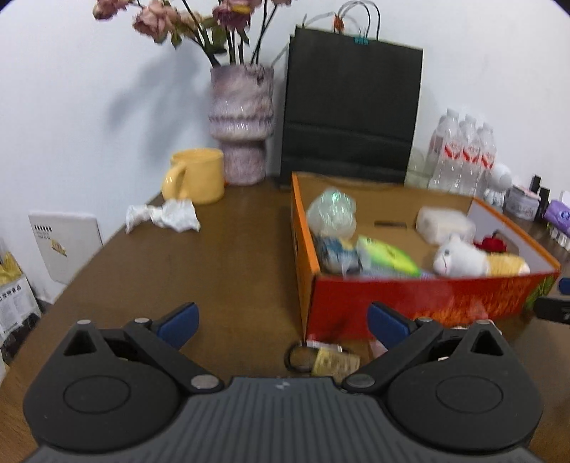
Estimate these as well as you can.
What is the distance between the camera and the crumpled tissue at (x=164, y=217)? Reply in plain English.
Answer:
From where the picture was taken, the crumpled tissue at (x=164, y=217) is about 13.7 inches away.
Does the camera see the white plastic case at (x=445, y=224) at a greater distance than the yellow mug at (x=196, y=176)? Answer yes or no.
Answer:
no
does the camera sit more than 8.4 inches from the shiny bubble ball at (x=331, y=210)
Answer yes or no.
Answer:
yes
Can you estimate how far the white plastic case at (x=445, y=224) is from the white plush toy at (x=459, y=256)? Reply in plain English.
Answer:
Measured point to point, the white plush toy at (x=459, y=256) and the white plastic case at (x=445, y=224) are 4.3 inches apart.
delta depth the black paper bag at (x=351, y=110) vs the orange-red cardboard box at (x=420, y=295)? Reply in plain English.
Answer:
From the viewpoint, the black paper bag at (x=351, y=110) is farther than the orange-red cardboard box at (x=420, y=295) by approximately 10.5 inches.
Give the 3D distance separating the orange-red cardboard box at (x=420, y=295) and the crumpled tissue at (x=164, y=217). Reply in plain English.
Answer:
The estimated distance from the crumpled tissue at (x=164, y=217) to the orange-red cardboard box at (x=420, y=295) is 12.9 inches.
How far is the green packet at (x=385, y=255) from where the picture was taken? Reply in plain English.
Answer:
Measured from the camera, the green packet at (x=385, y=255) is 10.0 inches away.
